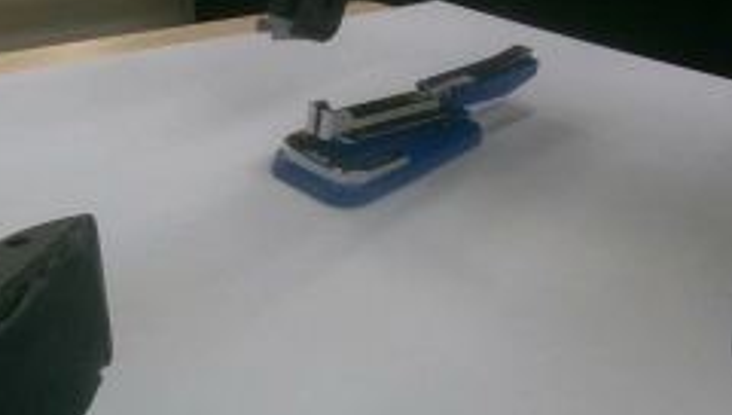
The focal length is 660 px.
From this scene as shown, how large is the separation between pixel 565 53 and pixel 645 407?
445 mm

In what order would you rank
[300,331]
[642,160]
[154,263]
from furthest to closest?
1. [642,160]
2. [154,263]
3. [300,331]

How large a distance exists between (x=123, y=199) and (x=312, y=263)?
9.5cm

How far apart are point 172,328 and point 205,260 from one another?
42 mm

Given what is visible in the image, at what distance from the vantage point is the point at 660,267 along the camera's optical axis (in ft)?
1.00

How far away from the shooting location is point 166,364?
0.703 ft

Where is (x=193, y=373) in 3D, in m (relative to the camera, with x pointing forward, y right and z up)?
(0.212, -0.055, -0.053)

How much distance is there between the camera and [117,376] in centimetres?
20.7

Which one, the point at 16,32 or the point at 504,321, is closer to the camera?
the point at 504,321

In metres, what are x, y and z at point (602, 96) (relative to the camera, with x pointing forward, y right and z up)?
(0.513, 0.182, 0.086)

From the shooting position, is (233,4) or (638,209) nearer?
(638,209)

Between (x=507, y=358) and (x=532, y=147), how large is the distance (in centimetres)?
19.9

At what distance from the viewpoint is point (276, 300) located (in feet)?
0.82

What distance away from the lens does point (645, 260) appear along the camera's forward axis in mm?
306

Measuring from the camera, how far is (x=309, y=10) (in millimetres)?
320

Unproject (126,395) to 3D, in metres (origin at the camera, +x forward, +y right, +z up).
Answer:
(0.201, -0.073, -0.057)

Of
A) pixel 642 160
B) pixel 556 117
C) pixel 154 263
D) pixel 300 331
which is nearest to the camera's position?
pixel 300 331

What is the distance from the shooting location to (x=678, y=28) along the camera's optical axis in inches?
34.86

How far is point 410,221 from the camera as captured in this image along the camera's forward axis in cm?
31.2

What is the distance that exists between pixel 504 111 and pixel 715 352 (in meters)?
0.24

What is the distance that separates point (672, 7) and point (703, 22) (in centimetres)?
4.5

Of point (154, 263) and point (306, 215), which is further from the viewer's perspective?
point (306, 215)

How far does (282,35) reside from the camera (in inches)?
12.88
